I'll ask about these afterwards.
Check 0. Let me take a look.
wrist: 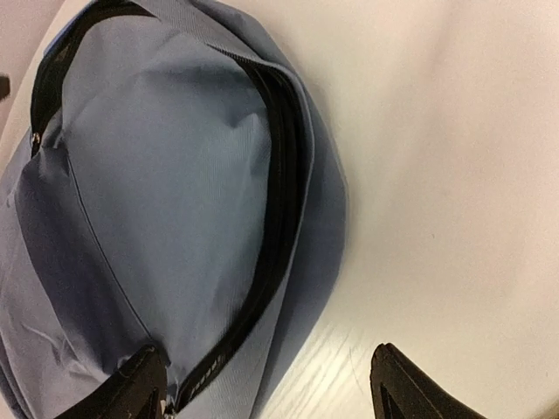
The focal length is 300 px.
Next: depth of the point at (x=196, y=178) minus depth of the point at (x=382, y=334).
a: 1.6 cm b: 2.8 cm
b
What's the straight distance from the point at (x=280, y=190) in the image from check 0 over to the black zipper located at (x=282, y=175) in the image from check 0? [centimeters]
0.9 cm
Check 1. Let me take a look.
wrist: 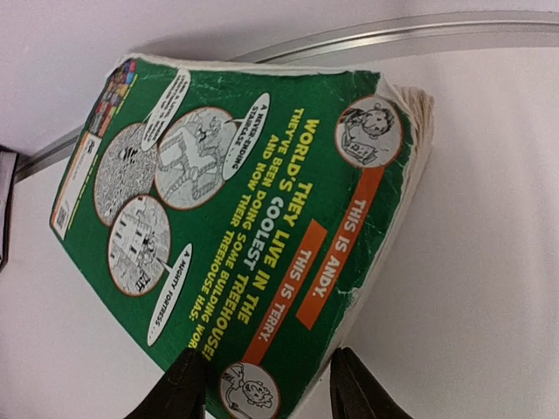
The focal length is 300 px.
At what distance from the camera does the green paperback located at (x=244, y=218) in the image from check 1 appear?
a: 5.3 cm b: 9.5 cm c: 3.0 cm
b
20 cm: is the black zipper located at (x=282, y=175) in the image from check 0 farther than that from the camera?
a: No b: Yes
a
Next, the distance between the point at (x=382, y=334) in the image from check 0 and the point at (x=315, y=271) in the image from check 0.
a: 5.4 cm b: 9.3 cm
a
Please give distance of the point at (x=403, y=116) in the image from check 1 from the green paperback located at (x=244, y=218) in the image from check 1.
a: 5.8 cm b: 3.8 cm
a
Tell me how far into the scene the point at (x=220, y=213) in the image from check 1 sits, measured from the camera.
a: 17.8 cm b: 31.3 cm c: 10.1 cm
c
